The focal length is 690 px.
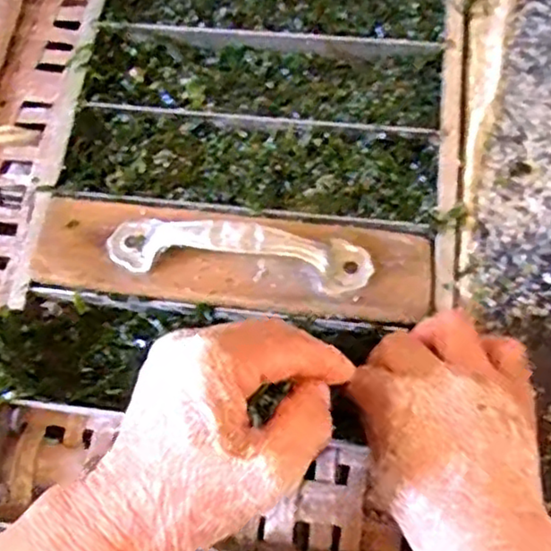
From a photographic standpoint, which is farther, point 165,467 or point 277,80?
point 277,80

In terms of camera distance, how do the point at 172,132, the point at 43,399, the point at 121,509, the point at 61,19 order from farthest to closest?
the point at 61,19 → the point at 172,132 → the point at 43,399 → the point at 121,509

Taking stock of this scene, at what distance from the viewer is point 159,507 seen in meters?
0.238

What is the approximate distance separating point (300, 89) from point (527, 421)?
10.07 inches

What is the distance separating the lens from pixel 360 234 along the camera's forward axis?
389 mm

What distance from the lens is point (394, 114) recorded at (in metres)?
0.435

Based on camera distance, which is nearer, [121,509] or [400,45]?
[121,509]

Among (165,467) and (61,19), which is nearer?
(165,467)

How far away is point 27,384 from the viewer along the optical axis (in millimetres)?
356

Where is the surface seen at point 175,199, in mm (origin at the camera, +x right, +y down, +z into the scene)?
(-60, -45, 412)

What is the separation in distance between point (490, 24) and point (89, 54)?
26.0cm

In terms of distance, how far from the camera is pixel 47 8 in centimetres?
51.3

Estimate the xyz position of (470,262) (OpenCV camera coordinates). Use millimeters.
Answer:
(109, -7, 382)

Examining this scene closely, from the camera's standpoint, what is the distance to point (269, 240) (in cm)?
36.4

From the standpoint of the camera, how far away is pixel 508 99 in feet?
1.392

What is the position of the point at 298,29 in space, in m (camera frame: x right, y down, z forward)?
(0.015, -0.165, 0.466)

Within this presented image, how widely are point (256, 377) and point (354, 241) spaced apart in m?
0.151

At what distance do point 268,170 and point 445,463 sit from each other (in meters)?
0.214

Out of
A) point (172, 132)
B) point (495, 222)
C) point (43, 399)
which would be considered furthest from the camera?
point (172, 132)

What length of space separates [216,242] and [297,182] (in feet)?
0.273

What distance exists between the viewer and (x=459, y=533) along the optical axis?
26.9 centimetres

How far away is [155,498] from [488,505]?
13.2 cm

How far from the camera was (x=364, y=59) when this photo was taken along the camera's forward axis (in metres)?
0.451
